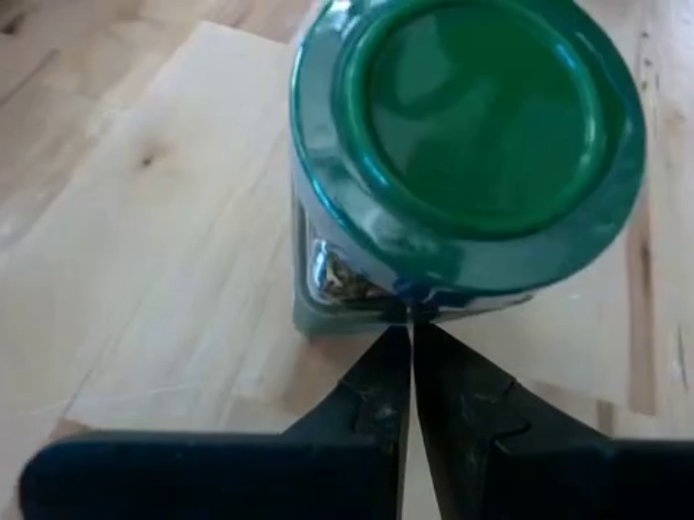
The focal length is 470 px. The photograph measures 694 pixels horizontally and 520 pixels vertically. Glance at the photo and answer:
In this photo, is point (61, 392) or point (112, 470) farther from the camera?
point (61, 392)

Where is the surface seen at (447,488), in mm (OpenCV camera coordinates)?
(17, 39, 78)

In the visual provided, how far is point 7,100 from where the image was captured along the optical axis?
18.9 centimetres

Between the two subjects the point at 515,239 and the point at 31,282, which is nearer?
the point at 515,239

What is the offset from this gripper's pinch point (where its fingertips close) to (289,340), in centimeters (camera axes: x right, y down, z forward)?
(-3.2, 0.6, 4.1)

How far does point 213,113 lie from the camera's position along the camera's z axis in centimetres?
19.5

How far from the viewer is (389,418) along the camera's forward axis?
0.204 ft

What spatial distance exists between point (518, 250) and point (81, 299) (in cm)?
14.2

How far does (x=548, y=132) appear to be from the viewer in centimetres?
5.6

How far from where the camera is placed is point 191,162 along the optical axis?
18.2 cm

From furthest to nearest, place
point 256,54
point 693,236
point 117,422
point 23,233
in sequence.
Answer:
point 256,54 → point 693,236 → point 23,233 → point 117,422

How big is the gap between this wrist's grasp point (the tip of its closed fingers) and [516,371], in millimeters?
62

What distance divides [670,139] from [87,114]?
0.849 ft

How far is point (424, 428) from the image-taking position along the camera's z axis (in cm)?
9.4

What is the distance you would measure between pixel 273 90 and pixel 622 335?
0.558 feet

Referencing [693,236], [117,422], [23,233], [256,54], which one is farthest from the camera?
[256,54]

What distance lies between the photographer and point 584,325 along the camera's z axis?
0.162 metres

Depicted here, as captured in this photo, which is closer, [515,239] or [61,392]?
[515,239]

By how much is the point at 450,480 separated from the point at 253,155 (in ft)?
0.477

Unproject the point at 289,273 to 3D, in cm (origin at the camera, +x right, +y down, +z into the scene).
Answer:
(-1.9, 0.5, 16.2)

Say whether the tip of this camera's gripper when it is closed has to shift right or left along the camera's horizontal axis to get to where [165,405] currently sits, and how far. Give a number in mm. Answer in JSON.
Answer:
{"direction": "left", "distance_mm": 66}

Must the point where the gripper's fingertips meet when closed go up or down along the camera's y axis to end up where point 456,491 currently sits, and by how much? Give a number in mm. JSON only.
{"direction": "down", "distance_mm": 17}

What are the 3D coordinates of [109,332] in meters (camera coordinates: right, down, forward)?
(-0.073, 0.022, 0.145)

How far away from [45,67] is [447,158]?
0.212 m

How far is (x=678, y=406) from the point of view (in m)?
0.150

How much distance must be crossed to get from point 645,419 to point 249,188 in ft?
0.519

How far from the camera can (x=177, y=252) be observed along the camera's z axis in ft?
0.530
